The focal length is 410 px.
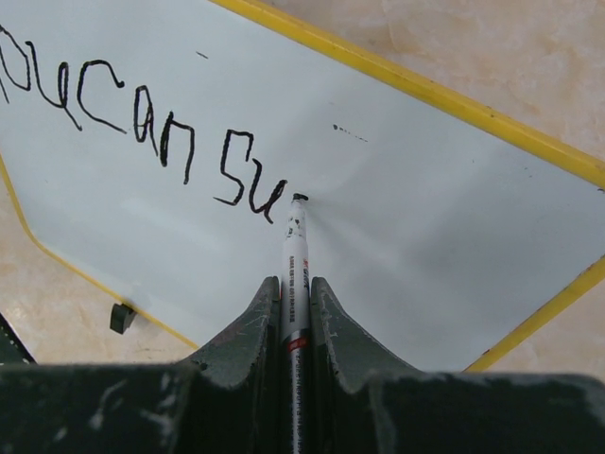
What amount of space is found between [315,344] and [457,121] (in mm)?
94

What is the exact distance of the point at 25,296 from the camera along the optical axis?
0.400 meters

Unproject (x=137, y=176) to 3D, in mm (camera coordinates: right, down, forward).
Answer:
(-95, -29, 238)

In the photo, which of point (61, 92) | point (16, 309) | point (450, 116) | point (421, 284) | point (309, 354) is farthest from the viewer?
point (16, 309)

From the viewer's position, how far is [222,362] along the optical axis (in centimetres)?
7.3

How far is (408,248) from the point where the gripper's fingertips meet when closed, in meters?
0.057

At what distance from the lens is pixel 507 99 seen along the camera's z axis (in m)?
0.353

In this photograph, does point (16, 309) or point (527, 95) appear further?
point (16, 309)

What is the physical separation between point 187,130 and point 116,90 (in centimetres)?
4.3

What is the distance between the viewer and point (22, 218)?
0.349 metres

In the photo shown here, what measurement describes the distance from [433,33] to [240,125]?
0.887 feet

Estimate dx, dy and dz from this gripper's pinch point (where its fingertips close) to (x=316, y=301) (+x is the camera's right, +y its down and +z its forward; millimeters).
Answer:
(5, -1, -38)

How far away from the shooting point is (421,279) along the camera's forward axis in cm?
18.6

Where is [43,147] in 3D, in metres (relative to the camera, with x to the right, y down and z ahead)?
(-0.167, -0.052, 0.265)

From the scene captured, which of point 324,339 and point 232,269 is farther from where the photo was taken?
point 232,269

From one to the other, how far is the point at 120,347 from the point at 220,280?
18.6 cm

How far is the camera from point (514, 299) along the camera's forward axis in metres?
0.169

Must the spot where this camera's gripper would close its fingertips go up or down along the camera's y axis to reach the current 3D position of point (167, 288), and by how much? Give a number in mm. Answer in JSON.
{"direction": "down", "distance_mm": 23}

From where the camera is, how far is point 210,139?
193 mm

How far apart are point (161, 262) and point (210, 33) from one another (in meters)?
0.170

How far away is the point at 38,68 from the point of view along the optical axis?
0.728 ft

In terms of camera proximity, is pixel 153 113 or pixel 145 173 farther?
pixel 145 173

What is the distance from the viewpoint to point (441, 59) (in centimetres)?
36.3

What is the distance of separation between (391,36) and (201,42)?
261mm

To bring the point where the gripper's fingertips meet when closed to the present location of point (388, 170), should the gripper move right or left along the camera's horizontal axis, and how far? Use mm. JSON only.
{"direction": "right", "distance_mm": 35}

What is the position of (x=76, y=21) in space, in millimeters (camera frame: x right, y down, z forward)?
(-106, -96, 191)

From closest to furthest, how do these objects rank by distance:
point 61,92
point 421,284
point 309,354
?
1. point 309,354
2. point 421,284
3. point 61,92
